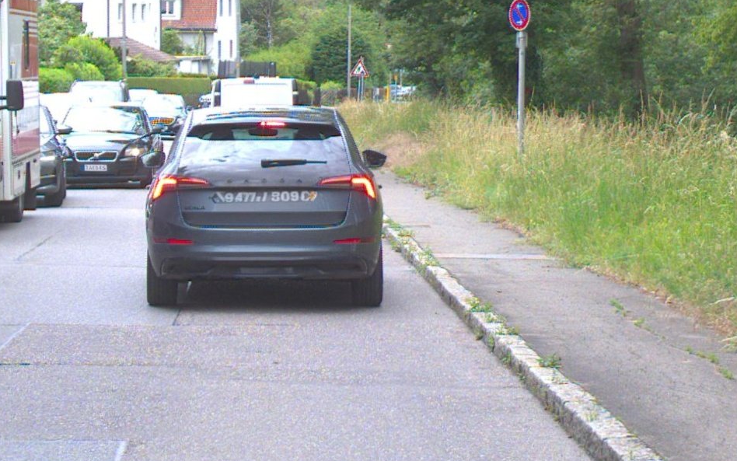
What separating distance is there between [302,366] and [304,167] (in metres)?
3.26

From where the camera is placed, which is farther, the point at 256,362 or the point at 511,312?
the point at 511,312

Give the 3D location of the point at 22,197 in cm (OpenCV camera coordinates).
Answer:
(-382, -37, 2933)

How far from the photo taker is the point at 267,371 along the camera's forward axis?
14991mm

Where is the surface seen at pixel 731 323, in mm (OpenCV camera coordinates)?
(2213, 564, 16371)

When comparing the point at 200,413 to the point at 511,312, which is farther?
the point at 511,312

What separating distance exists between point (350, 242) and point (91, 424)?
19.6ft

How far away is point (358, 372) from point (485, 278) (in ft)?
20.5

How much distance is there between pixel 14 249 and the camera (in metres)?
26.2

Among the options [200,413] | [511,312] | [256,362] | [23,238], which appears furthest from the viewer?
[23,238]

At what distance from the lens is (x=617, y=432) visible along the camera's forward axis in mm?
11579

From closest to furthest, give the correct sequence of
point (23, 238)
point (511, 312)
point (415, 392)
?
point (415, 392) → point (511, 312) → point (23, 238)

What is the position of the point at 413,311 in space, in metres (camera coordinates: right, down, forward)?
(0.32, 0.58, 19.39)

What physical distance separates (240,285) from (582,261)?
4668 mm

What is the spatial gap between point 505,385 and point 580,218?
461 inches

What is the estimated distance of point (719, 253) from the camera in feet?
62.6

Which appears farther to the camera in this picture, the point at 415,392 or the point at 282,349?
the point at 282,349

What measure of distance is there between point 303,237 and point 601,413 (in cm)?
604

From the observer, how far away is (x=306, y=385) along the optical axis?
46.8 ft

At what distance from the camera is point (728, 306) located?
17.5 meters

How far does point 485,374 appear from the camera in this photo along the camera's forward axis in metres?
15.2

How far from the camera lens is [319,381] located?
1450cm

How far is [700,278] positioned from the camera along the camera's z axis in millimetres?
19021
